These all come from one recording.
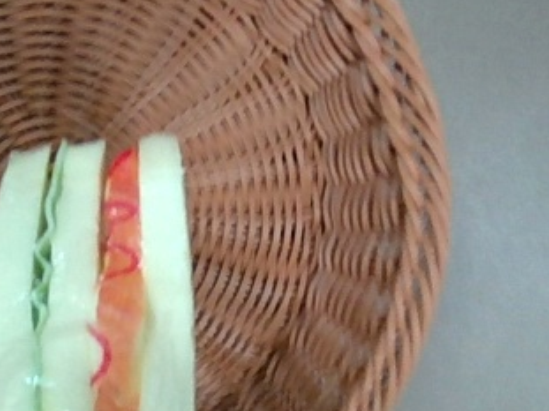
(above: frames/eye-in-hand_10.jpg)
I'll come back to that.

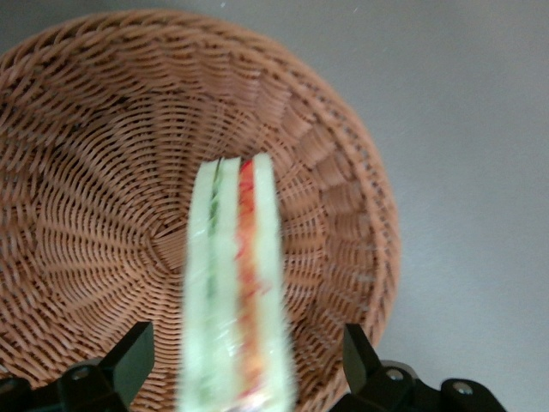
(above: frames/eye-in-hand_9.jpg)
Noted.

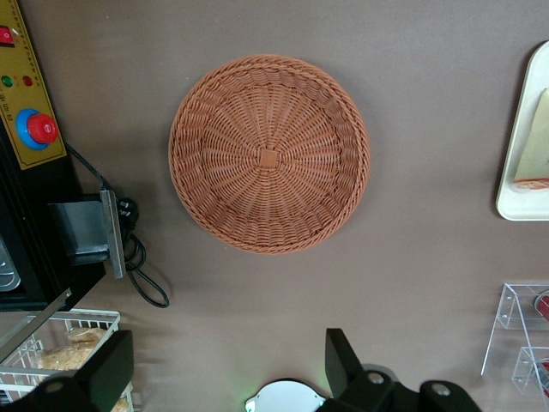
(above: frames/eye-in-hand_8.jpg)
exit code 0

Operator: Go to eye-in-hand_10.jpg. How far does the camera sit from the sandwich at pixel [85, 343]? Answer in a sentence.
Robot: It's 129 mm away.
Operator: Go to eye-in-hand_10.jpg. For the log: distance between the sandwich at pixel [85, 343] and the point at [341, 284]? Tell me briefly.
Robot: Somewhere around 154 mm.
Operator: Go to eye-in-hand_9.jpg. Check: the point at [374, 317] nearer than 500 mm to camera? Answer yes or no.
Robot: Yes
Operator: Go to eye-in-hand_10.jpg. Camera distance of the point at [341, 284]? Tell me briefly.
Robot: 269 mm from the camera.
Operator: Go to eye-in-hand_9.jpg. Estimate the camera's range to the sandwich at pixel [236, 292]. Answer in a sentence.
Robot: The depth is 162 mm.
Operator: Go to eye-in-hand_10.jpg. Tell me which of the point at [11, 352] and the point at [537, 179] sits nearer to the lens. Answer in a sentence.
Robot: Pretty sure it's the point at [11, 352].
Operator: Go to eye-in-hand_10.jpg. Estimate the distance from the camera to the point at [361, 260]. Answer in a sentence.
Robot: That's 261 mm.
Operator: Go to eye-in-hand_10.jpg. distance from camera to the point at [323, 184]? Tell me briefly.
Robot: Looks like 280 mm.
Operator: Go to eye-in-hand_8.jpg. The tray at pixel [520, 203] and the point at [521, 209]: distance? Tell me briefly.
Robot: 9 mm
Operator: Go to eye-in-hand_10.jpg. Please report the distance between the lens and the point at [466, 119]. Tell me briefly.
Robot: Depth: 289 mm.
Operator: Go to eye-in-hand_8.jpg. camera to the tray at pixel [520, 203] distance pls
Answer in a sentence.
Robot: The depth is 535 mm.
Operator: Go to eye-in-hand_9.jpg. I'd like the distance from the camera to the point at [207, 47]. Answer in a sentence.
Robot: I'd estimate 185 mm.
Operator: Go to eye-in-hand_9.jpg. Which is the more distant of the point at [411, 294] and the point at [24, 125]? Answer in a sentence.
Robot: That would be the point at [411, 294].
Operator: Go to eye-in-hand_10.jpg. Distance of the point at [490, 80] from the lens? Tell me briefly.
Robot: 287 mm.
